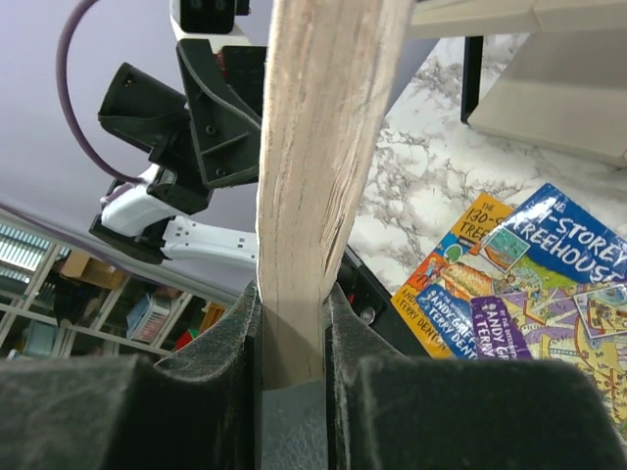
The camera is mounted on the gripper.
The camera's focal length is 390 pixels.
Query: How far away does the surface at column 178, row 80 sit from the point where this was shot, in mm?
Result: About 699 millimeters.
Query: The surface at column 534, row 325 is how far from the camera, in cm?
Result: It's about 36.1 centimeters away.
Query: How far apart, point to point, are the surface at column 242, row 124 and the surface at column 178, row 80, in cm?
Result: It's about 54.0 centimeters.
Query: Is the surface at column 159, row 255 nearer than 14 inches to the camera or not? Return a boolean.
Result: False
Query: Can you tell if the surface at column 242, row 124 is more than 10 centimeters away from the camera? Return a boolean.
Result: True
